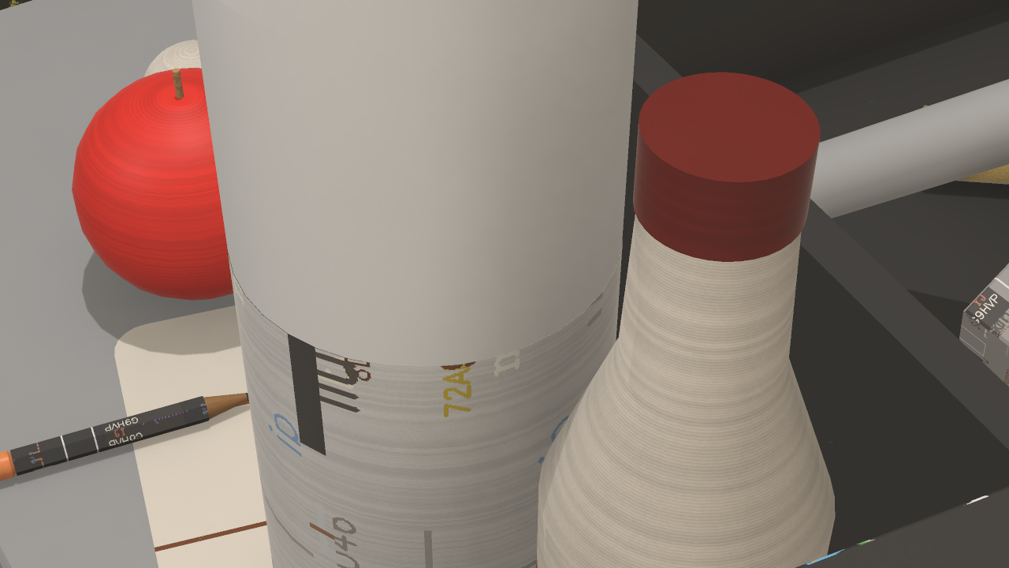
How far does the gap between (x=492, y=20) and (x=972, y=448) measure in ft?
0.549

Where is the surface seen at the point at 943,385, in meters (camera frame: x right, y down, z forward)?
(0.102, 0.023, 0.390)

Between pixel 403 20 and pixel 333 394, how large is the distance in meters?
0.096

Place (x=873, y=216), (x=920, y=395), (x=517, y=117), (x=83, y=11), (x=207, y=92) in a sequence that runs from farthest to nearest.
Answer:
(x=83, y=11), (x=873, y=216), (x=920, y=395), (x=207, y=92), (x=517, y=117)

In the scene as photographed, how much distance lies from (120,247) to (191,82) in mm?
59

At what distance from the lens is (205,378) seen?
557 millimetres

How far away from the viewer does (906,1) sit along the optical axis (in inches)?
26.88

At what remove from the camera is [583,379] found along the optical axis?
372mm

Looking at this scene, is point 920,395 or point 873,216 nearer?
point 920,395

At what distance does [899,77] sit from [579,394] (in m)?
0.354

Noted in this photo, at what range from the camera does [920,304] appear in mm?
410

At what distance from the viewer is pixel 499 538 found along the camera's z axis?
0.386 m

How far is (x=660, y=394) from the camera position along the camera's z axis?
0.997 feet

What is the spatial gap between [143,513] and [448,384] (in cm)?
20.0

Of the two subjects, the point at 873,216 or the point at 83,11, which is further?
the point at 83,11

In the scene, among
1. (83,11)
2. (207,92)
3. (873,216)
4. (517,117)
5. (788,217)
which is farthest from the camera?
(83,11)

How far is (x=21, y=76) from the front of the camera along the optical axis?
683 millimetres

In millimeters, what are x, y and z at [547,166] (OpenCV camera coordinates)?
(8, -22, 319)

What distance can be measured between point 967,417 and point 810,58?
31.5cm

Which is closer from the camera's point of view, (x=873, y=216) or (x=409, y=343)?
(x=409, y=343)

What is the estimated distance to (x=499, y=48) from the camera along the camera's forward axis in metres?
0.295

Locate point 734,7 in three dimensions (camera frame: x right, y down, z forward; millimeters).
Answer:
(87, -104, 636)

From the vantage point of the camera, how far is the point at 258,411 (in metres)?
0.387
